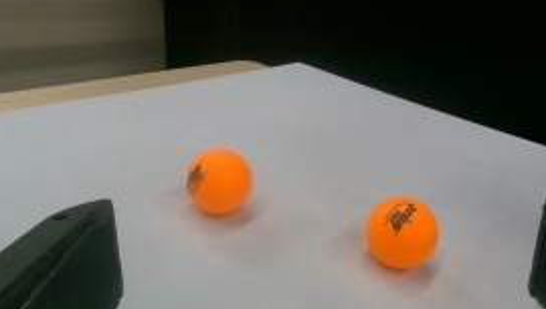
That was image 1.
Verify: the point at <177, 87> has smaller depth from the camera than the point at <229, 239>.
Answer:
Nope.
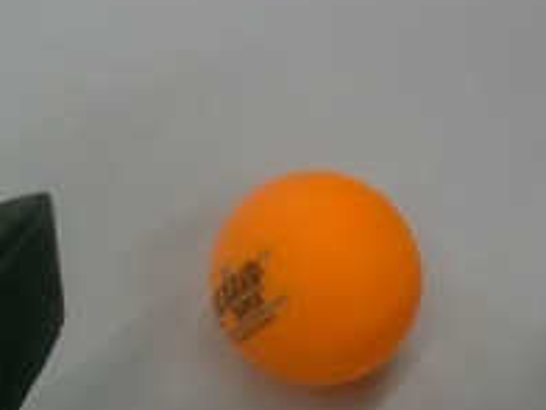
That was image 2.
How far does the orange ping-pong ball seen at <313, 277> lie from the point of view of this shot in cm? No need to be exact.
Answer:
10
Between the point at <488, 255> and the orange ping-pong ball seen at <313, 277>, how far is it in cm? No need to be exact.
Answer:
7
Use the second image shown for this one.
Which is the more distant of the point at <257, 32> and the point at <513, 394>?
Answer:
point at <257, 32>
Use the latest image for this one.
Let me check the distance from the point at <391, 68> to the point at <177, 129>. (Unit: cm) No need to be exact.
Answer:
7
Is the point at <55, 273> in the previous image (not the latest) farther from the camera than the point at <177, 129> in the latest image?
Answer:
Nope.
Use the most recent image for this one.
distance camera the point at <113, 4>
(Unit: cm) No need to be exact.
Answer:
19
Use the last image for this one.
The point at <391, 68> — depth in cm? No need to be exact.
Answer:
19
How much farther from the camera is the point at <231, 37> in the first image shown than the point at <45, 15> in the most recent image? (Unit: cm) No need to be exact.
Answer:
127
